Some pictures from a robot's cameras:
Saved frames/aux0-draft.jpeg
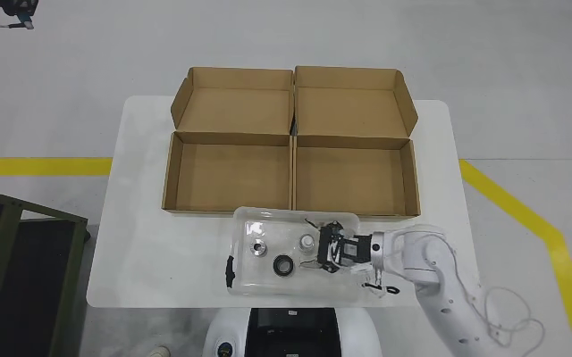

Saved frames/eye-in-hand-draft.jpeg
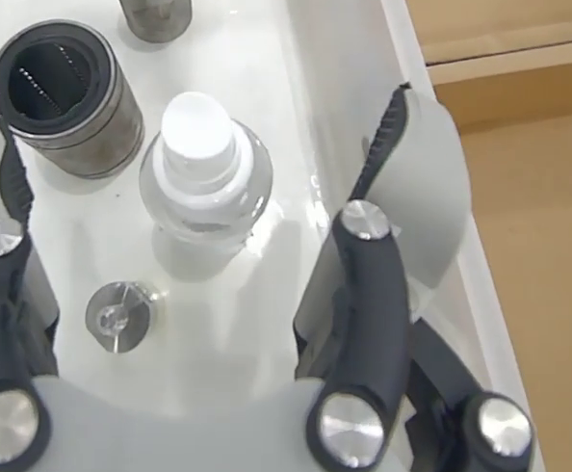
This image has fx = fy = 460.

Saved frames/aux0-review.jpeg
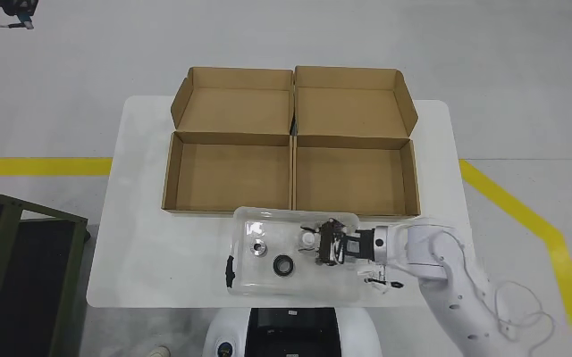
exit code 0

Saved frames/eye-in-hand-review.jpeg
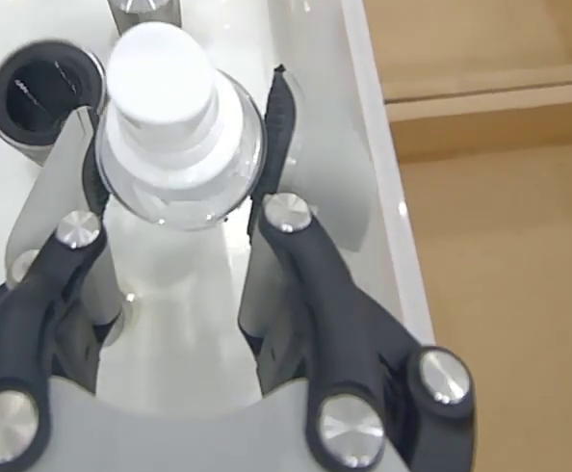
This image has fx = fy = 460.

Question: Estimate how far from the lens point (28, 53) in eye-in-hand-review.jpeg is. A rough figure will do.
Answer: 17 cm

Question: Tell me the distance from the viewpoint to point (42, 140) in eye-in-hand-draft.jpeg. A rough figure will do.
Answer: 15 cm

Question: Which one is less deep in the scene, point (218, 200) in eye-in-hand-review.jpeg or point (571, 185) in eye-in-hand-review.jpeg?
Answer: Point (218, 200) in eye-in-hand-review.jpeg

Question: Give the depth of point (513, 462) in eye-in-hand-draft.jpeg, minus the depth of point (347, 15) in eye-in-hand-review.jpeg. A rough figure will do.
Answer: -8 cm

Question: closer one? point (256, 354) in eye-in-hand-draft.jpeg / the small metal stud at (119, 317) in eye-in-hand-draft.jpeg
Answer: The small metal stud at (119, 317) in eye-in-hand-draft.jpeg

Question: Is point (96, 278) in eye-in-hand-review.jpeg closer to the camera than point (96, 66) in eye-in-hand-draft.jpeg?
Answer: Yes

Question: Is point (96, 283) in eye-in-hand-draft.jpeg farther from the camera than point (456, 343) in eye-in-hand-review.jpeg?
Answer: No

